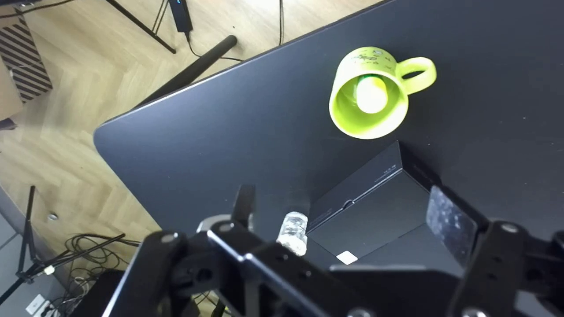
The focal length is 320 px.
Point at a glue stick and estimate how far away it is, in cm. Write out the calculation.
Position in the image: (371, 94)
Opposite edges: (371, 76), (371, 113)
Span in pixels = 113 - 76 = 37 px
True span: about 4.0 cm
Depth = focal length * true span / span in pixels = 320 * 4.0 / 37 = 34.6 cm
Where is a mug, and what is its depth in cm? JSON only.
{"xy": [375, 59], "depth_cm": 37.0}
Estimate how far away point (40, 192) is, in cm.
203.5
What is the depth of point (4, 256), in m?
2.117
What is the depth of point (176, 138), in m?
0.577
